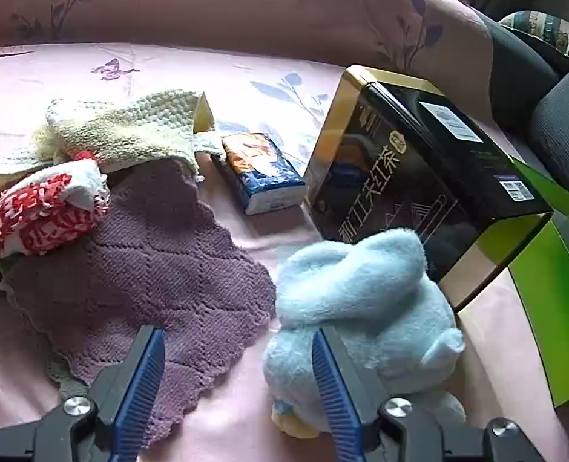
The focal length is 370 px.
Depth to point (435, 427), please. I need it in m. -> ~0.068 metres
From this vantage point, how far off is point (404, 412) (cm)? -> ~7.4 centimetres
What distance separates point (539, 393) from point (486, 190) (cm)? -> ~21.2 centimetres
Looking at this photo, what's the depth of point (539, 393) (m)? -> ~0.241 metres
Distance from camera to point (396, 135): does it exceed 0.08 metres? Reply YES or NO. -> YES
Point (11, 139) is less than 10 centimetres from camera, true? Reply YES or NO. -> NO
